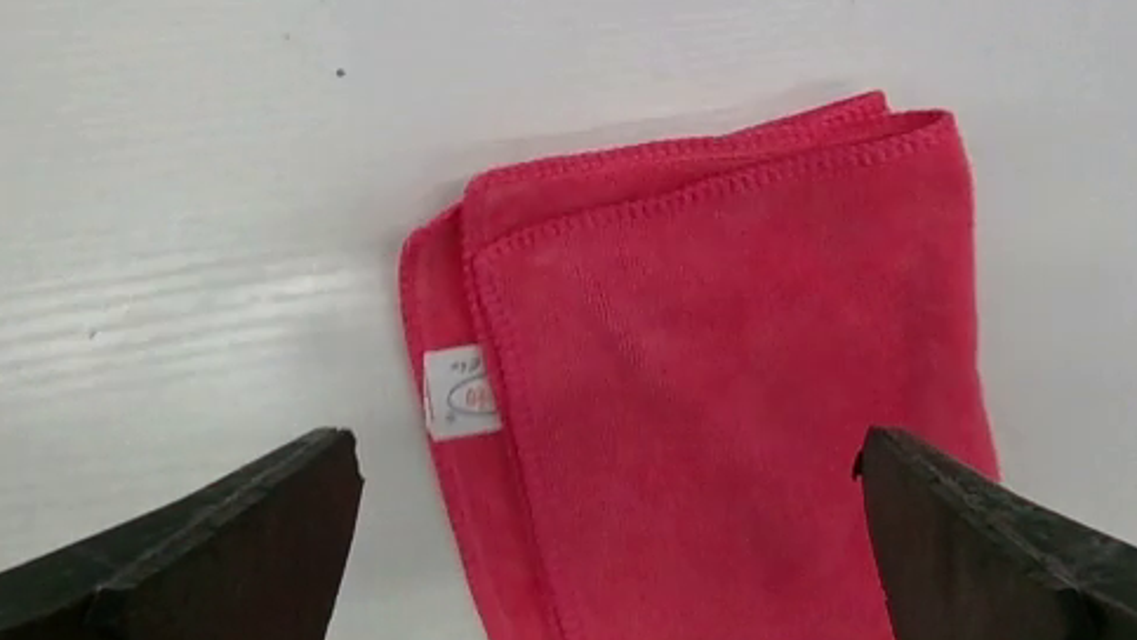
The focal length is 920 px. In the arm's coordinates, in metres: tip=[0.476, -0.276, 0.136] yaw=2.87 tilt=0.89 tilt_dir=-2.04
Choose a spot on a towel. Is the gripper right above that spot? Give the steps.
Towel: at (719, 474)
Where the gripper would land: (531, 395)
Offset right in the image ≈ 0.054 m
Offset up in the image ≈ -0.025 m
Image right, in the arm's axes = (cos(yaw), sin(yaw)) = (cos(2.87), sin(2.87)) = (-0.963, 0.268)
Image up, in the arm's axes = (-sin(yaw), cos(yaw)) = (-0.268, -0.963)
Move = offset right * image right + offset up * image up = 0.054 * (-0.963, 0.268) + (-0.025) * (-0.268, -0.963) = (-0.045, 0.039) m
New position = tip + move = (0.476, -0.276) + (-0.045, 0.039) = (0.431, -0.237) m
Length of the move = sqrt((-0.045)^2 + 0.039^2) = 0.060 m
Lined up (within 0.02 m)? 0.060 >= 0.02, so no
